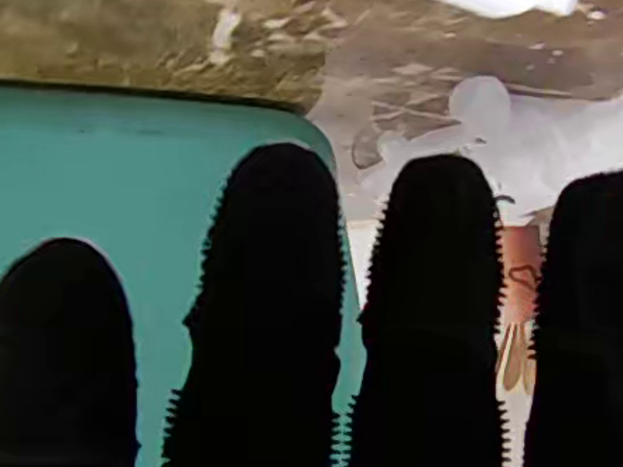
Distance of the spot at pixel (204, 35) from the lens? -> 24.2 cm, roughly.
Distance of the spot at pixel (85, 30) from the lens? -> 23.3 cm, roughly.
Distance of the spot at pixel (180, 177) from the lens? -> 28.1 cm, roughly.
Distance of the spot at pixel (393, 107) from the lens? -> 32.4 cm, roughly.
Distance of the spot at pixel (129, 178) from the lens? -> 27.2 cm, roughly.
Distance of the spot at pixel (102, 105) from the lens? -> 27.4 cm, roughly.
